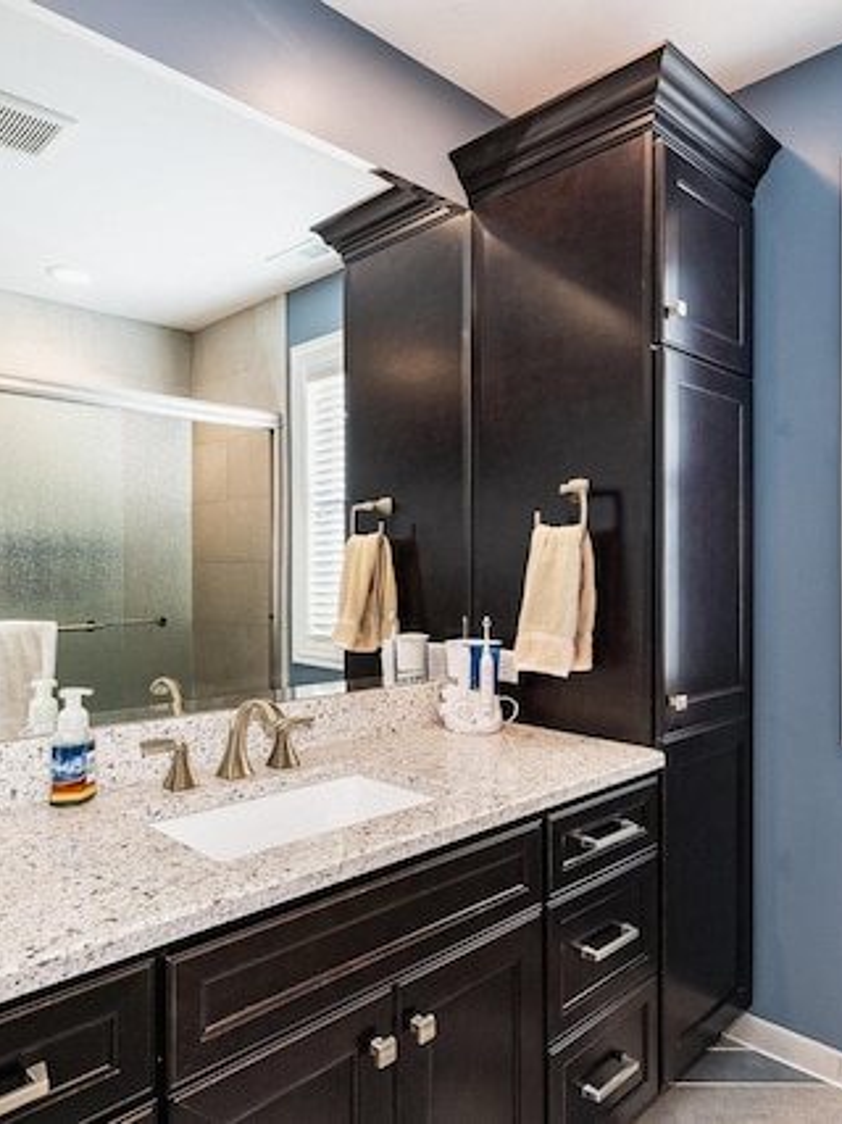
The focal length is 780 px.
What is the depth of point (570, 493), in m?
1.897
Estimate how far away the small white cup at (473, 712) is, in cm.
197.7
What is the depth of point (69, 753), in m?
1.369
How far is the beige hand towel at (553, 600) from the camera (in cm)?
185.4
